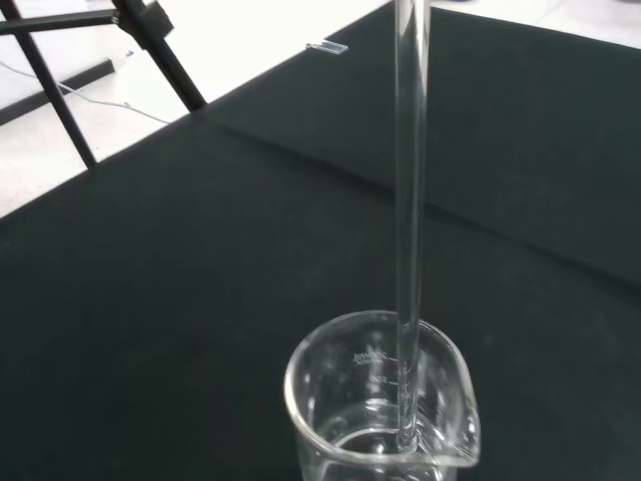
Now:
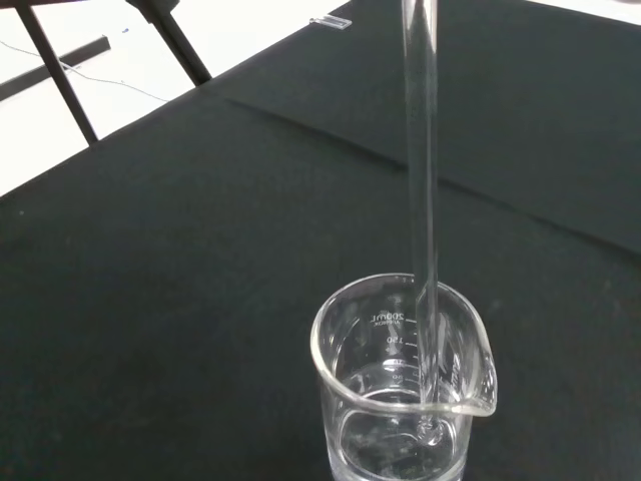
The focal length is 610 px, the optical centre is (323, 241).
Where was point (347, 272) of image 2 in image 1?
[335, 303]
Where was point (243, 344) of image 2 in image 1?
[226, 379]
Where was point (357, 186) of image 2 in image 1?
[347, 215]
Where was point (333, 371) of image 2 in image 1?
[309, 414]
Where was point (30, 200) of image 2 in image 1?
[17, 228]
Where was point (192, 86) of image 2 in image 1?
[186, 112]
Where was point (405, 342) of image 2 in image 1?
[388, 380]
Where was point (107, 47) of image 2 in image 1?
[112, 70]
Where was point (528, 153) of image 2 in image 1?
[522, 181]
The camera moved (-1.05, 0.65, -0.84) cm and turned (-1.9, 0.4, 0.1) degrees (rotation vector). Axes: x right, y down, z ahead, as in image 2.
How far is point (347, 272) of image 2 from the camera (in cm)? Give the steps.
In image 1: (335, 303)
Lens distortion: small
With the camera's turn undone = (335, 303) rotated by (1.9, -0.4, -0.1) degrees = (331, 283)
Disparity in x = 331 - 347 = -16 px
Pixels from centre = 331 - 323 = 8 px
Depth = (focal length * move right - pixels from centre * move ahead) / disparity = (610 * (-1.05) - 8 * (-0.84)) / (-16) = (-640.5 - (-6.72)) / (-16) = -633.78 / (-16) = 39.6 cm
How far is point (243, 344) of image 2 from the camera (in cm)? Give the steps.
In image 1: (226, 379)
Lens distortion: small
With the camera's turn undone = (226, 379) rotated by (1.9, -0.4, -0.1) degrees = (223, 358)
Disparity in x = 223 - 243 = -20 px
Pixels from centre = 223 - 323 = -100 px
Depth = (focal length * move right - pixels from centre * move ahead) / disparity = (610 * (-1.05) - (-100) * (-0.84)) / (-20) = (-640.5 - 84) / (-20) = -724.5 / (-20) = 36.2 cm
